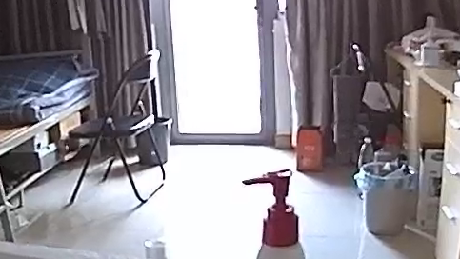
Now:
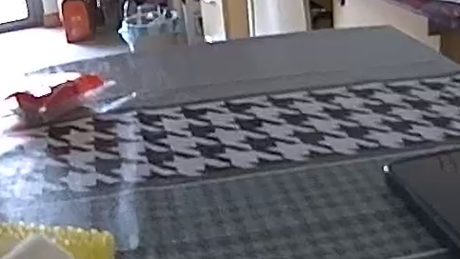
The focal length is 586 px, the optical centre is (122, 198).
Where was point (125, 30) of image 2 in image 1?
[362, 178]
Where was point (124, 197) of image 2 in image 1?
out of view
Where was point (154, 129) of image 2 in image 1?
out of view
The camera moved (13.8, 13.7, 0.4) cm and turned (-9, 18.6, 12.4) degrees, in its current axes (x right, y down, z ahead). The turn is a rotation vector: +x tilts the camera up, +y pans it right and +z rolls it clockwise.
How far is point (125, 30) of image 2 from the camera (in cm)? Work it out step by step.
Match in image 1: (362, 178)
Lens distortion: too large to triangulate
Estimated depth ≈ 263.6 cm
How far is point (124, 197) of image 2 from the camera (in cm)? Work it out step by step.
Match in image 1: out of view, so can't triangulate
Estimated depth ≈ 35.8 cm
